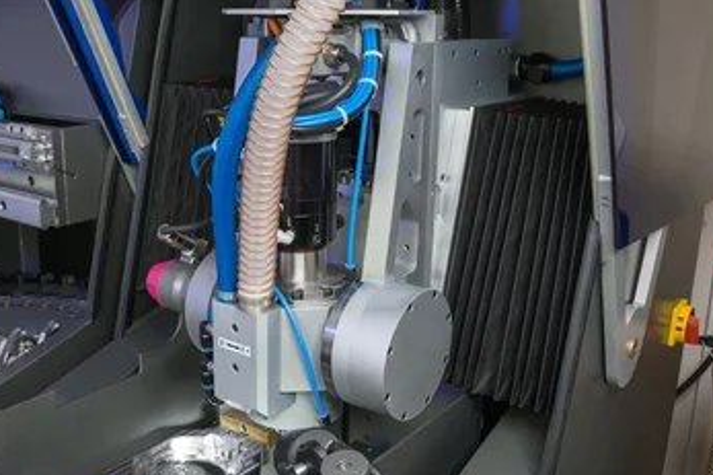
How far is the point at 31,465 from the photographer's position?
0.97 meters

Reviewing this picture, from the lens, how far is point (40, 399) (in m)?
0.98

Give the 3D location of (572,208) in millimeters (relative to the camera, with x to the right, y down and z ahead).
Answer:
(237, -32, 939)

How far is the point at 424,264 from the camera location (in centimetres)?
99

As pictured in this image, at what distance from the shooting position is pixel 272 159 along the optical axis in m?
0.79

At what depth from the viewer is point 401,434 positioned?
3.52 ft

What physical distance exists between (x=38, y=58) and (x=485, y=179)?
99 centimetres

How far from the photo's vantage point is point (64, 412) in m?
1.00

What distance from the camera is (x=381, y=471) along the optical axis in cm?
87

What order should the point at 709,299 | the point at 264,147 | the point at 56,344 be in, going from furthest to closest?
the point at 709,299 > the point at 56,344 > the point at 264,147

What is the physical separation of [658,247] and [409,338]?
341mm

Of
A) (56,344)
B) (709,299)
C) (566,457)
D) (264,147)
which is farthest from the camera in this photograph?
(709,299)

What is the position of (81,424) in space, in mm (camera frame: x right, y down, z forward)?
(-353, 240, 1021)

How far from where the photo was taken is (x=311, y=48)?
2.50ft

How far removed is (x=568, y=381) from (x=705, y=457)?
91 centimetres

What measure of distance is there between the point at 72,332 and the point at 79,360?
0.05 meters

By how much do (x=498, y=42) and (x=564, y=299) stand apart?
0.34 m

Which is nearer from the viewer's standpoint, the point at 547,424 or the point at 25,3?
the point at 547,424

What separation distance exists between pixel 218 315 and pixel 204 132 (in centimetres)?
48

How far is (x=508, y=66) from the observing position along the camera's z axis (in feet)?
3.58

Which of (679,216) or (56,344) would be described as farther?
(56,344)

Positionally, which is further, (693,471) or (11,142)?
(693,471)

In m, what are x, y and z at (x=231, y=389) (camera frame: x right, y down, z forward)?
(-0.14, 0.17, 0.90)
